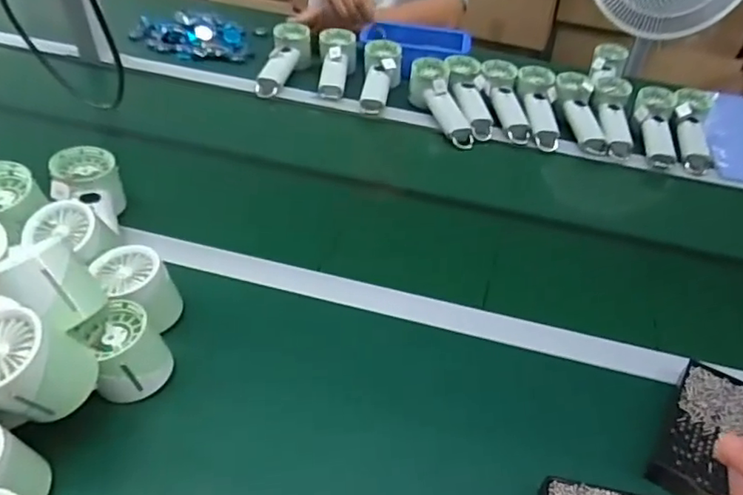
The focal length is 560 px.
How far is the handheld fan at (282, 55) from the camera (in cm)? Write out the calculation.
Edge pixels: (296, 22), (269, 98)
Real size ≈ 14.4 cm
Size in the image = sqrt((296 - 269)^2 + (98 - 22)^2) = 81 px
Distance from the camera = focal length * real size / size in the image = 560 * 14.4 / 81 = 99.6 cm
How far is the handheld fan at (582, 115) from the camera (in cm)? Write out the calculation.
Edge pixels: (570, 71), (588, 153)
Real size ≈ 14.1 cm
Size in the image = sqrt((588 - 570)^2 + (153 - 71)^2) = 84 px
Distance from the camera = focal length * real size / size in the image = 560 * 14.1 / 84 = 94.0 cm
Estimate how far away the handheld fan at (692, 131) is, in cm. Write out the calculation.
Edge pixels: (695, 88), (693, 174)
Real size ≈ 14.1 cm
Size in the image = sqrt((695 - 693)^2 + (174 - 88)^2) = 86 px
Distance from the camera = focal length * real size / size in the image = 560 * 14.1 / 86 = 91.8 cm
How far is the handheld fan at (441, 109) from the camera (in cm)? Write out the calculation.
Edge pixels: (422, 57), (458, 148)
Real size ≈ 16.1 cm
Size in the image = sqrt((458 - 422)^2 + (148 - 57)^2) = 98 px
Distance from the camera = focal length * real size / size in the image = 560 * 16.1 / 98 = 92.0 cm
